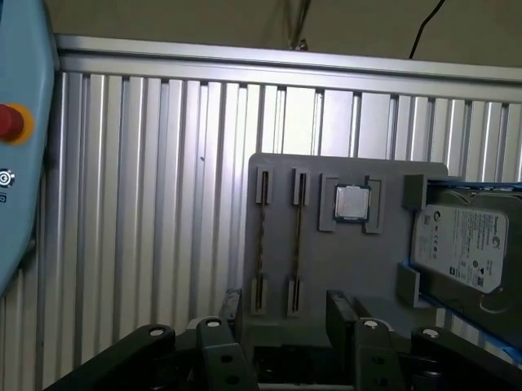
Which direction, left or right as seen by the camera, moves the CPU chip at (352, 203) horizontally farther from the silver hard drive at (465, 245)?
left
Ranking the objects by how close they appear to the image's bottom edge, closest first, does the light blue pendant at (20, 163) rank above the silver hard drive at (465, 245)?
no
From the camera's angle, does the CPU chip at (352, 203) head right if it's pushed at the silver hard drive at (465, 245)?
yes
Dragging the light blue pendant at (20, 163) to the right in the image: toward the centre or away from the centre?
toward the centre
